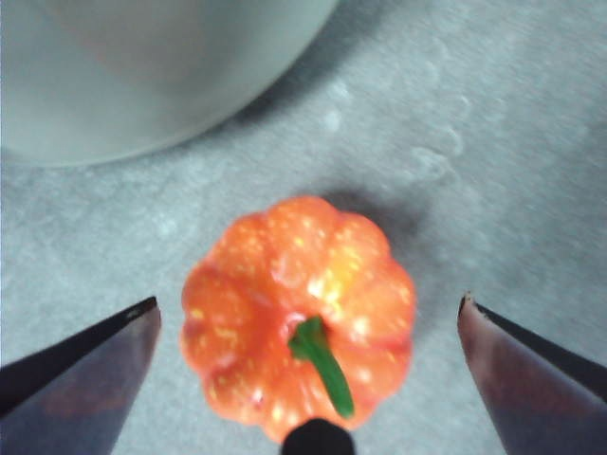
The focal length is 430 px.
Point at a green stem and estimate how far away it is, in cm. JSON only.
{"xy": [308, 345], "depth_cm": 12.5}
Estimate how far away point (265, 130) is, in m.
0.192
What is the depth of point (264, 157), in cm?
19.2
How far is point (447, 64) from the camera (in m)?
0.187
